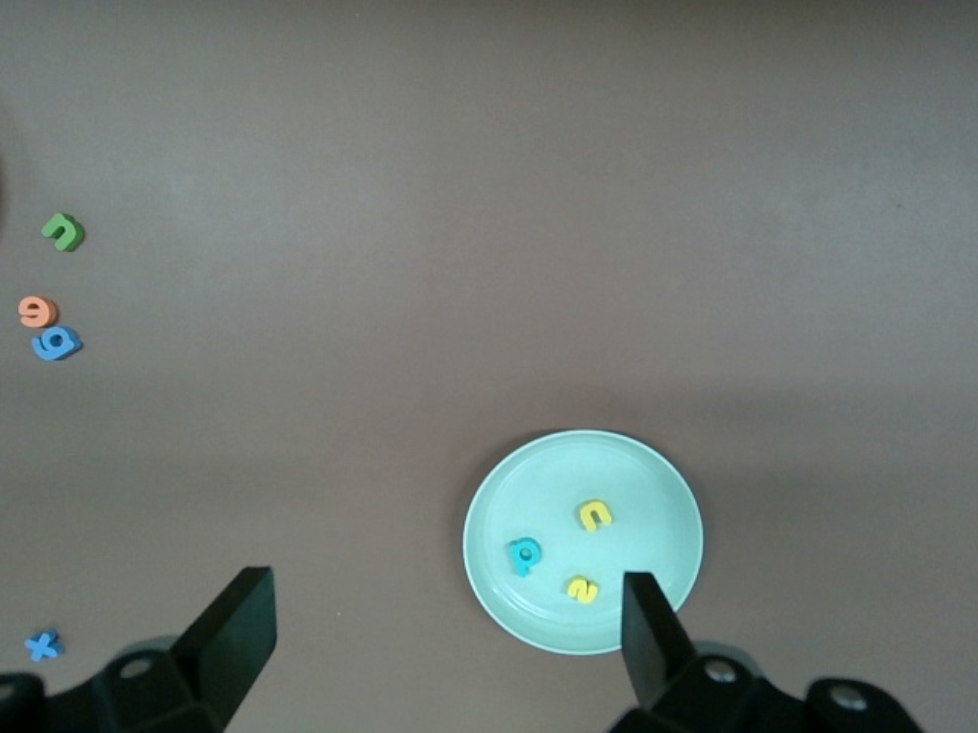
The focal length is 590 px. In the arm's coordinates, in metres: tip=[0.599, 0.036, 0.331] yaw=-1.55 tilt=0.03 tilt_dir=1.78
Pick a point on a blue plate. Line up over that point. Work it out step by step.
Blue plate: at (531, 497)
Going straight down, the gripper lands at: (486, 392)
Gap right in the image ≈ 0.036 m
Gap up in the image ≈ -0.089 m
Image right, in the arm's axes = (cos(yaw), sin(yaw)) = (cos(-1.55), sin(-1.55)) = (0.021, -1.000)
Image up, in the arm's axes = (-sin(yaw), cos(yaw)) = (1.000, 0.021)
Move = gap right * image right + gap up * image up = 0.036 * (0.021, -1.000) + (-0.089) * (1.000, 0.021) = (-0.088, -0.038) m
New position = tip + move = (0.599, 0.036) + (-0.088, -0.038) = (0.511, -0.002) m
Length of the move = sqrt((-0.088)^2 + (-0.038)^2) = 0.096 m
Lined up before moving (within 0.02 m)? 0.096 >= 0.02, so no
